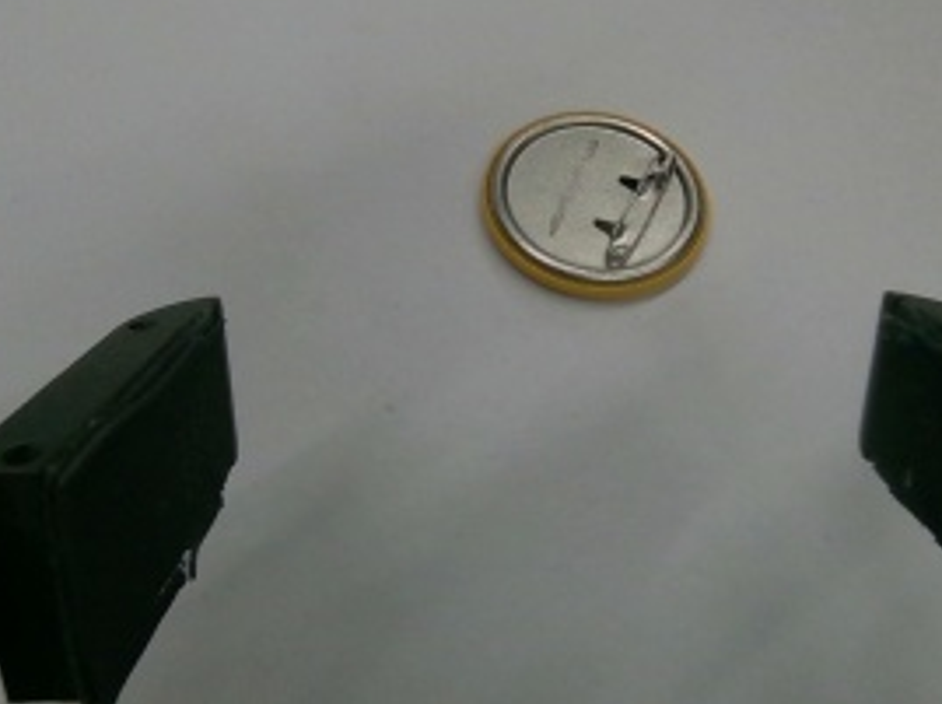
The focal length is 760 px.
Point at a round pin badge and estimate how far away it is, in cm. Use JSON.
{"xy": [597, 208], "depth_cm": 14.8}
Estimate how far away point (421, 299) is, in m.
0.14
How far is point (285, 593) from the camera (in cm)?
11.3
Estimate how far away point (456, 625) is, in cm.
11.2
